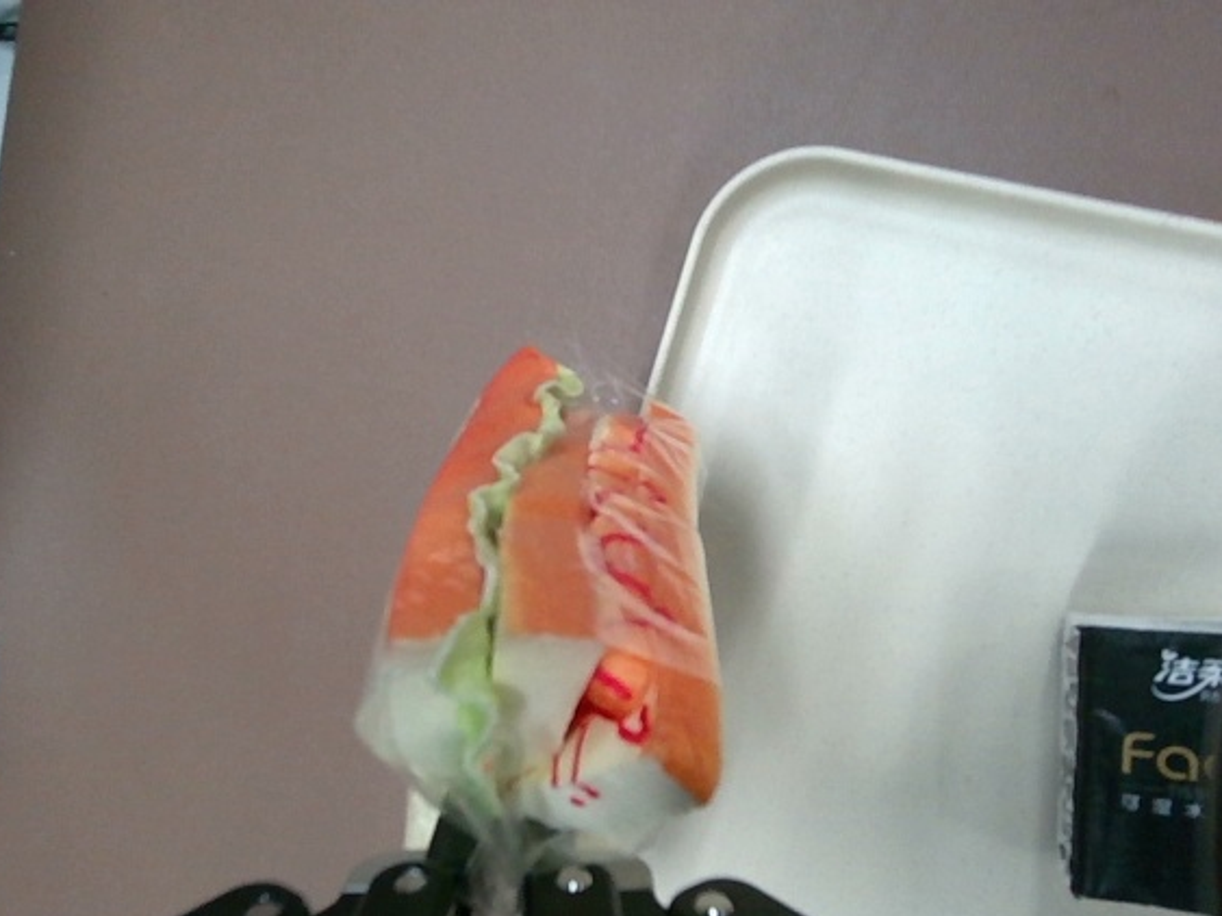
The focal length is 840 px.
- Work out how long the black packet is. A rough figure will do. Tell me briefly.
- Maybe 7 centimeters.
- Okay, the black packet versus the tray: which one's closer to the camera? Tell me briefly.
- The black packet, I think.
- Depth of the sandwich from the viewer? A rough figure will do. Tell me briefly.
- 13 centimeters.
